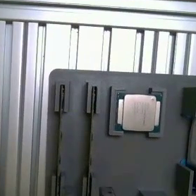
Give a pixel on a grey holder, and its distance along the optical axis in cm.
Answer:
(137, 169), 34.3 cm

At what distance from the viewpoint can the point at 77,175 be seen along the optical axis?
0.334 m

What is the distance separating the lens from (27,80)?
335 millimetres

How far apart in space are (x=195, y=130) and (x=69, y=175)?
157 mm

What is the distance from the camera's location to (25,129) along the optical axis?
33.5 cm

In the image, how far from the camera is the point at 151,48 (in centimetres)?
35.4

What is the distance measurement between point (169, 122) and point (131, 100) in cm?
5.9

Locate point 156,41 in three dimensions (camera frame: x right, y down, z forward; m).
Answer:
(0.071, -0.068, 0.355)

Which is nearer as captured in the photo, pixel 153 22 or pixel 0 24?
pixel 0 24

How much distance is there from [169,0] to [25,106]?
0.709ft

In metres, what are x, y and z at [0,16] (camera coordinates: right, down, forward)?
(-0.118, -0.098, 0.332)

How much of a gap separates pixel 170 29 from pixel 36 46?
6.47 inches

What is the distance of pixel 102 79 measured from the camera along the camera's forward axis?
0.338 meters

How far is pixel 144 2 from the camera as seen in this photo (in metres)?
0.352

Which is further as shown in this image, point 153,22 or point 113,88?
point 153,22

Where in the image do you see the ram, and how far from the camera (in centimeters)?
(89, 142), 33.6 centimeters

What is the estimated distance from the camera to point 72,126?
1.096 feet

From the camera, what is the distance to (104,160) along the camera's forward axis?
0.338 meters
